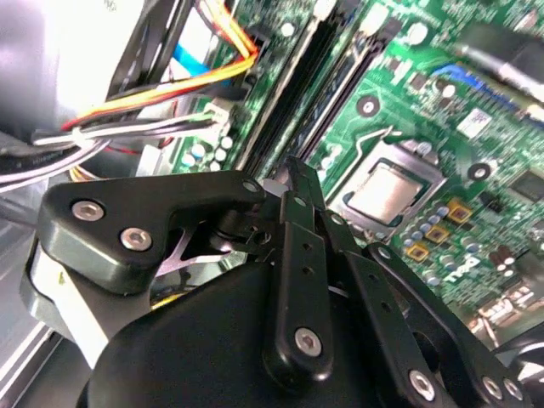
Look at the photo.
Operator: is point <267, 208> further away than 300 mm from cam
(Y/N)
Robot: N
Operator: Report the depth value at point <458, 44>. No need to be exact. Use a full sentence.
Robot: Along the camera's viewing axis, point <458, 44> is 127 mm out.
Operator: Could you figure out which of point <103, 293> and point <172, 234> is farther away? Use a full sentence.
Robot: Of point <103, 293> and point <172, 234>, the one farther from the camera is point <172, 234>.
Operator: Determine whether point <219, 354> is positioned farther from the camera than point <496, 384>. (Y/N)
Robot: N
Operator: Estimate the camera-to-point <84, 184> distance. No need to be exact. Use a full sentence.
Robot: The camera sees point <84, 184> at a depth of 82 mm.
